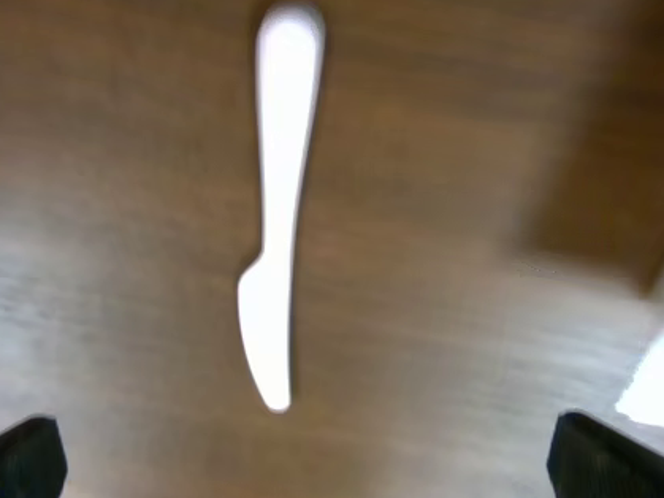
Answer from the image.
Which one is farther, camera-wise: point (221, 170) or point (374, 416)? Point (374, 416) lies farther out.
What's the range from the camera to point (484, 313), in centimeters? 23.3 centimeters.
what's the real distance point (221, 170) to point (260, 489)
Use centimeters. Looks like 17.8 centimeters.
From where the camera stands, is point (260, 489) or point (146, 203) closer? Point (146, 203) is closest.
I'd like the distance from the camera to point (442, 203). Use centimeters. Around 21.3 centimeters.
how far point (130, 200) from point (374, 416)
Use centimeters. Around 15.5 centimeters.
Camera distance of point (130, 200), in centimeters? About 21.3 centimeters from the camera.
